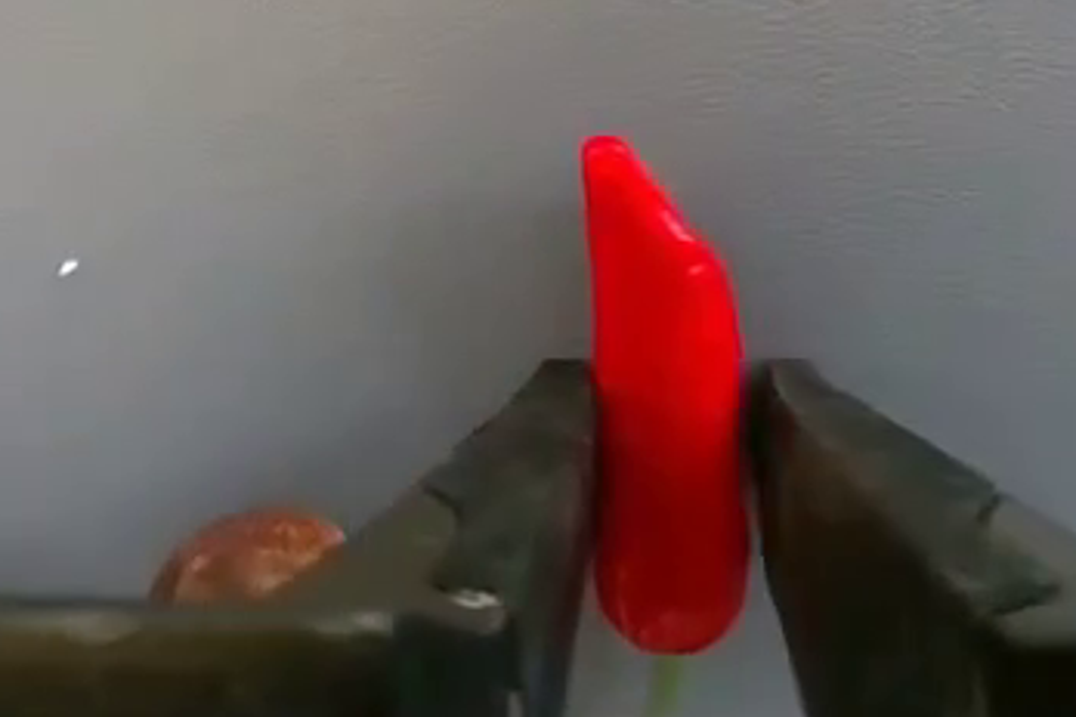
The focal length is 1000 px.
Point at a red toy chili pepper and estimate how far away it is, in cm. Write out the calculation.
Position in the image: (666, 332)
Opposite edges: (661, 184), (675, 657)
Span in the image = sqrt((675 - 661)^2 + (657 - 184)^2) = 473 px
Actual span ≈ 4.7 cm
Depth = focal length * actual span / span in the image = 1000 * 4.7 / 473 = 9.9 cm
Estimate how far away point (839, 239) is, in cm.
10.4
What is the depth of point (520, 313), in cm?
10.8
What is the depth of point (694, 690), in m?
0.119
